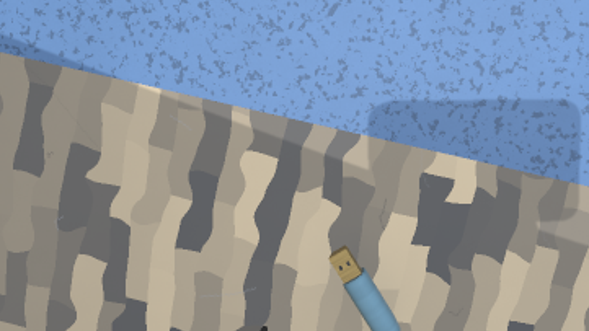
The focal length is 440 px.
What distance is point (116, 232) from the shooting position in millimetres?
198

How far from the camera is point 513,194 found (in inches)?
6.40

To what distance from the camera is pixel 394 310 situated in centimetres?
17.7

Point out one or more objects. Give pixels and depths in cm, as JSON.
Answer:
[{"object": "plug", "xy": [366, 295], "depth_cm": 16.6}]

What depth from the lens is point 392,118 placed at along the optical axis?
0.170 m

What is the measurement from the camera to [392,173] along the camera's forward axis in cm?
17.2

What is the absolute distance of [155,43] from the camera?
18.7cm

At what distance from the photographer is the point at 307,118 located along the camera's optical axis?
178 millimetres

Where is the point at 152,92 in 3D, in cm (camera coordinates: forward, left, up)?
(18.9, 5.4, 2.9)

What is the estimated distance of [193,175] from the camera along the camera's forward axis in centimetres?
18.9
